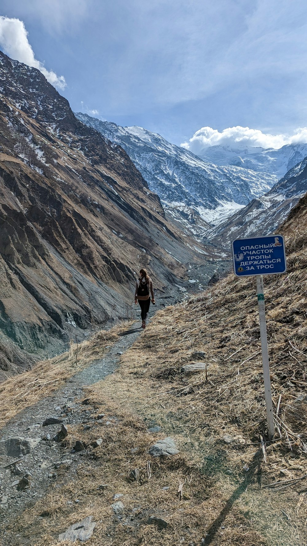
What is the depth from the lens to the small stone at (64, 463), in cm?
362.7
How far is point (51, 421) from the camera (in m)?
4.527
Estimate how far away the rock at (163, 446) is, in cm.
358.0
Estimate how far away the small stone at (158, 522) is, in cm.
263.9
